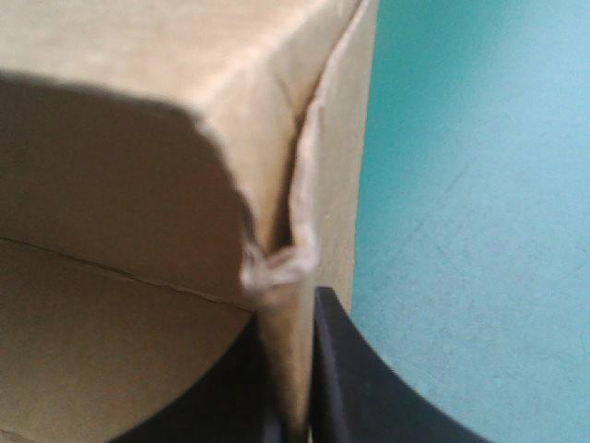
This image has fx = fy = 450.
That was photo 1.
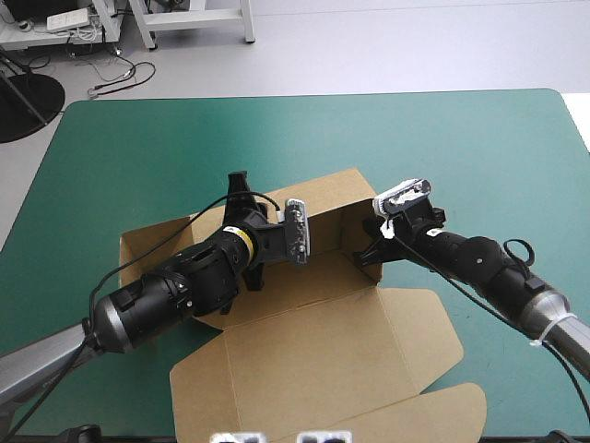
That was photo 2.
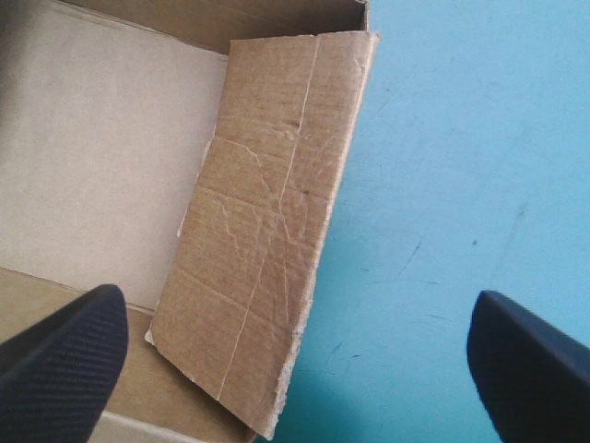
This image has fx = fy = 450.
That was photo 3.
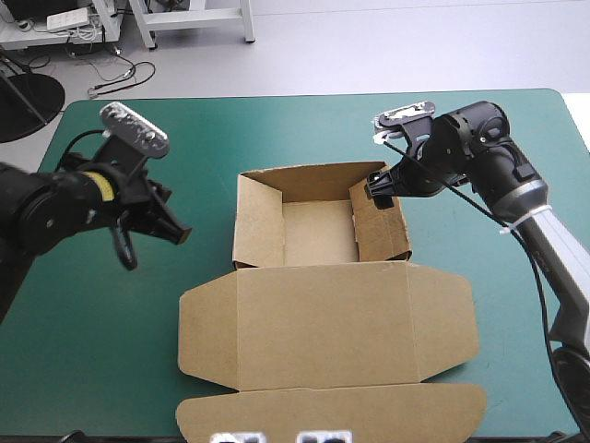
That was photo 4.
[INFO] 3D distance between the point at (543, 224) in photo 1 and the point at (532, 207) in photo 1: 1.3 cm
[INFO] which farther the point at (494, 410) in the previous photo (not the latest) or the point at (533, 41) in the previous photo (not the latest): The point at (533, 41) in the previous photo (not the latest)
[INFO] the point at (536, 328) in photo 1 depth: 23.4 cm
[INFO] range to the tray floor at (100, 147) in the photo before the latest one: 28.5 cm
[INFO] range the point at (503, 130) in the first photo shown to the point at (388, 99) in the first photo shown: 7.9 cm
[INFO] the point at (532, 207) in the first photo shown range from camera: 27.3 cm
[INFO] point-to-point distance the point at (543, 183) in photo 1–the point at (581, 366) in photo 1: 10.9 cm
